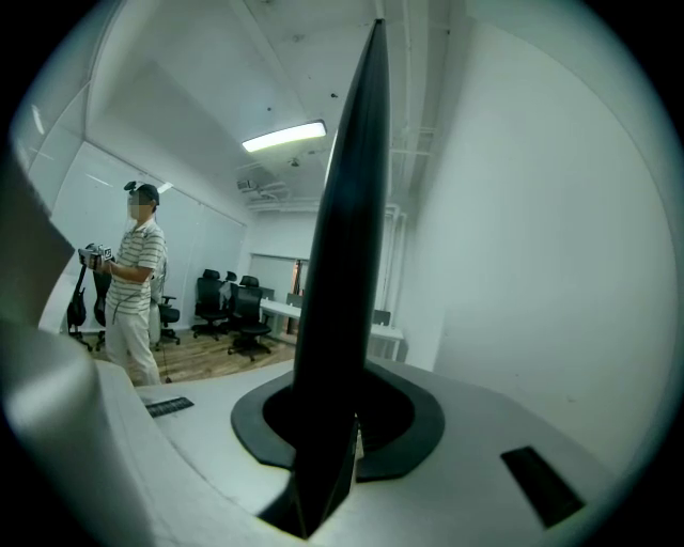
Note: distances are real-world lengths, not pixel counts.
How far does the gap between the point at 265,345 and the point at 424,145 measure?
422.7 centimetres

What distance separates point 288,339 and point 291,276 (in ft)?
4.39

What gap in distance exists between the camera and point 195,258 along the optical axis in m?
2.37

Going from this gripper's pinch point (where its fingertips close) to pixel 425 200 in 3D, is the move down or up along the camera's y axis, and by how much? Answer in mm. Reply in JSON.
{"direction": "up", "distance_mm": 1146}

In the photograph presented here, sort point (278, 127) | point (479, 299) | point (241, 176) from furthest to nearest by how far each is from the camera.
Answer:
1. point (241, 176)
2. point (278, 127)
3. point (479, 299)

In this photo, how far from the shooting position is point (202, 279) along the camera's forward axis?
2.43 m

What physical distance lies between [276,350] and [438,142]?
388.1 centimetres

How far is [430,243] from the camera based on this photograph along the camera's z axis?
181.6 cm

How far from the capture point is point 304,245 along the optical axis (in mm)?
3296

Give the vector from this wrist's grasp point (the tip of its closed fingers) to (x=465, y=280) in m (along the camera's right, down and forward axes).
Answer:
(0.799, 0.005, 0.779)

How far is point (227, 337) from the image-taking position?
249.2 cm

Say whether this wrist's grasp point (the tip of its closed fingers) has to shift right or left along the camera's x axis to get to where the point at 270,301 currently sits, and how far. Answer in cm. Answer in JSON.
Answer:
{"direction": "left", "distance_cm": 145.0}

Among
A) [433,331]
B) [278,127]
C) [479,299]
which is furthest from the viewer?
[278,127]

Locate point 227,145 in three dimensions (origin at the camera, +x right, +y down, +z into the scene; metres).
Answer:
(-2.381, -2.604, 2.391)

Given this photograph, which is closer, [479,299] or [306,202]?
[479,299]

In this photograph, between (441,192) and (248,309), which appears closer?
(441,192)

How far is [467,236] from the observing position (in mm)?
907

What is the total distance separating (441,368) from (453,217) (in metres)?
1.18

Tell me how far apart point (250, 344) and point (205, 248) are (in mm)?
2031

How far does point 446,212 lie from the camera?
1.33 meters

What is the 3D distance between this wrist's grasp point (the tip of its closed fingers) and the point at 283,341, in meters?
3.43

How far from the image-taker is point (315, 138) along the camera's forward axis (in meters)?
2.23

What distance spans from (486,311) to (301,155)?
8.313ft

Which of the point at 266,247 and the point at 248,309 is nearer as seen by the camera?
the point at 248,309

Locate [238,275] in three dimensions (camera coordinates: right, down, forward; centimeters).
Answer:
(-246.0, 8.8, 344.6)

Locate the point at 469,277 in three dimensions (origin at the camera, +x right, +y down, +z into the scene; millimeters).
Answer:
(783, 36, 836)

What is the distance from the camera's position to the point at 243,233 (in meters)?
3.44
